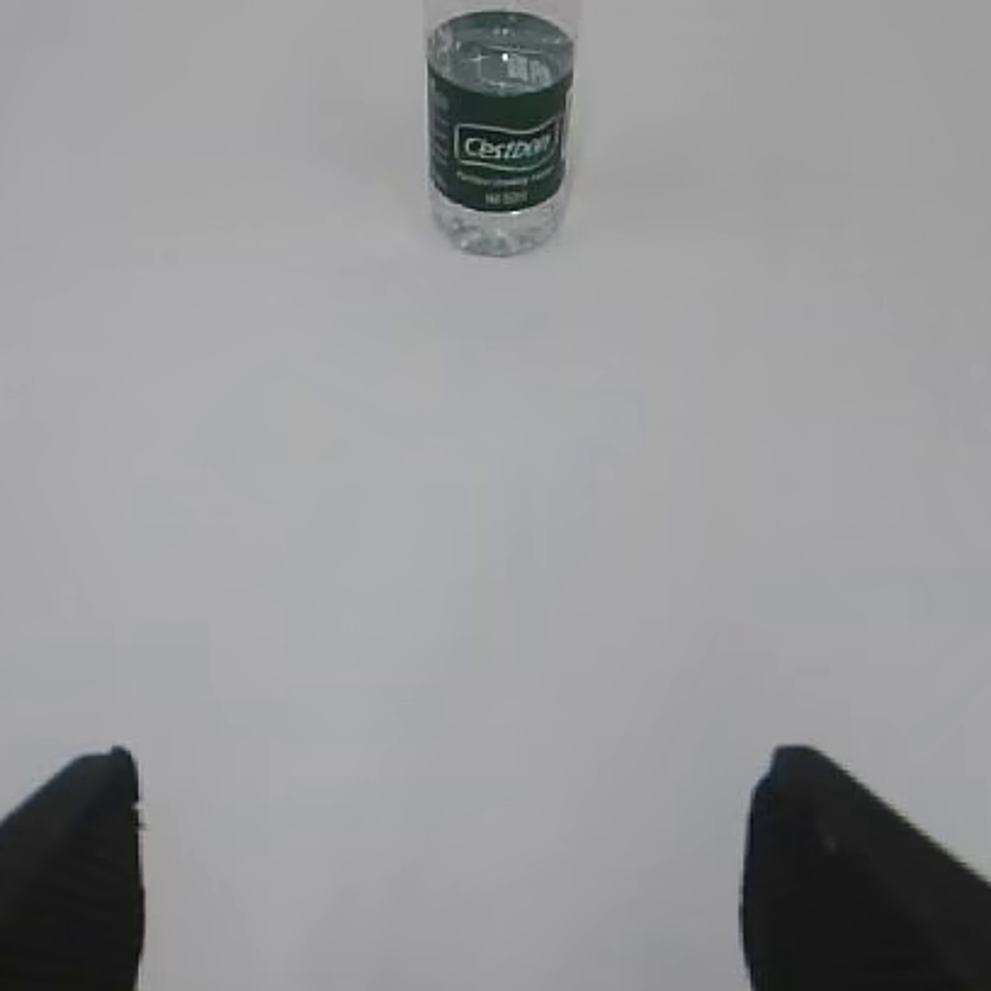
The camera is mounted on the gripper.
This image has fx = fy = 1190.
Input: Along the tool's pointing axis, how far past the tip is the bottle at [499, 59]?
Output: 37.5cm
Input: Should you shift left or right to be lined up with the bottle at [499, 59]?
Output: Right
